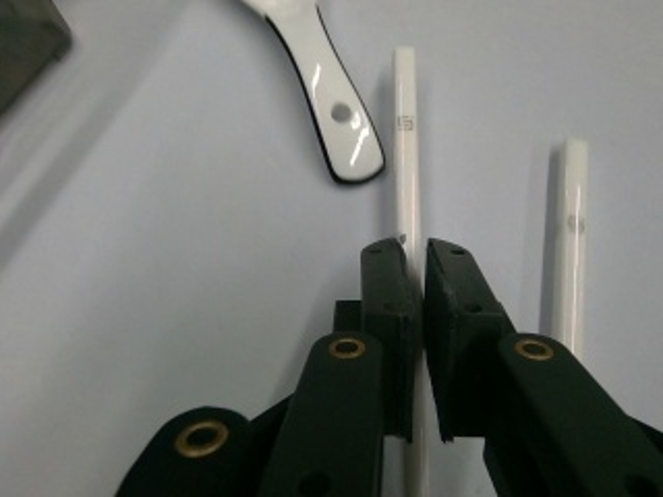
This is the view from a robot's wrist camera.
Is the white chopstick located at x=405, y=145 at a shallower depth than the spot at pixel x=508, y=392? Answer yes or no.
No
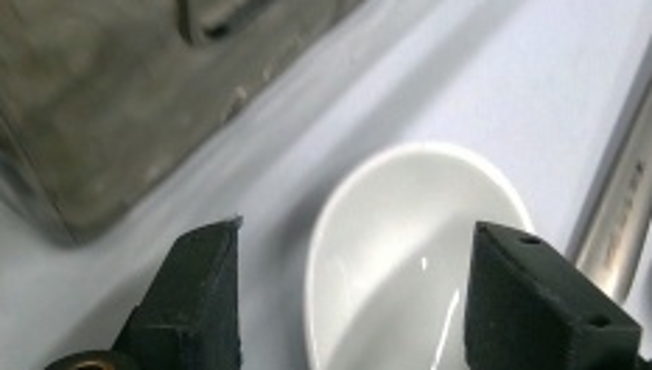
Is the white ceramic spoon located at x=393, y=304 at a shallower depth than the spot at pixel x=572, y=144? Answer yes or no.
Yes
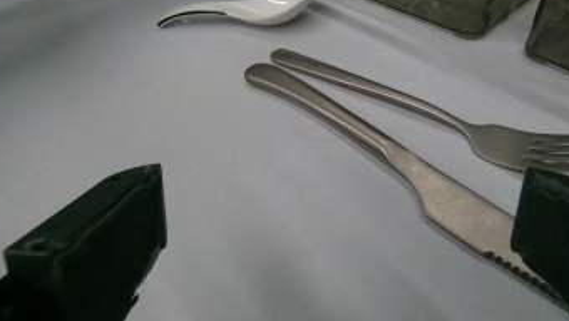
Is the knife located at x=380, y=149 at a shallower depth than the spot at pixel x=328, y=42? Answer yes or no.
Yes
